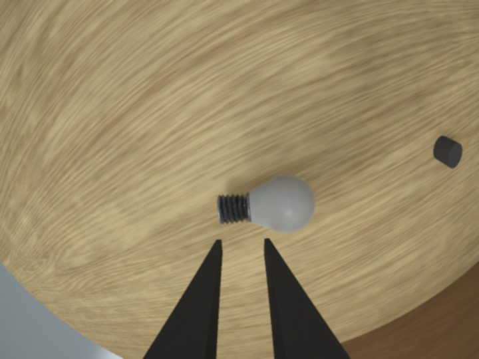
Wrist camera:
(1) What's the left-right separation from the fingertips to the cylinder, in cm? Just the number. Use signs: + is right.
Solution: 21.7
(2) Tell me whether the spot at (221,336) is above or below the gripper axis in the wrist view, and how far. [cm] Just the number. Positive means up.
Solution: -33.0
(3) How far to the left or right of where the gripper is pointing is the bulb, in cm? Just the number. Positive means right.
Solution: 2.1
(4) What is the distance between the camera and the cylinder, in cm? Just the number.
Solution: 14.8
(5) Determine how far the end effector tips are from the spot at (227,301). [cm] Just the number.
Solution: 19.2
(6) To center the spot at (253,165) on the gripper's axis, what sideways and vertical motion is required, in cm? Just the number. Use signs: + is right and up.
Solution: [0.9, 4.1]
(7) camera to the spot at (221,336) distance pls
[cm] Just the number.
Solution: 35.4
